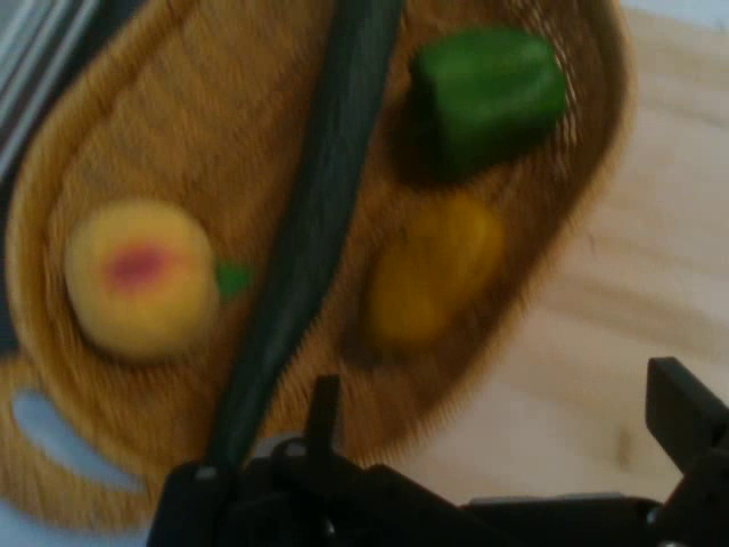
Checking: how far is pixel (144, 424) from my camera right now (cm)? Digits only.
36.7
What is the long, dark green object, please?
A cucumber
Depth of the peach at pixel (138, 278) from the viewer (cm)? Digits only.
35.1
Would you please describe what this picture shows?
A slightly blurry view from above shows a woven basket holding a cucumber, a peach, a green pepper and a yellow item, with dark gripper fingers at the bottom edge.
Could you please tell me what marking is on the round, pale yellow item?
It has a reddish-pink patch on its surface.
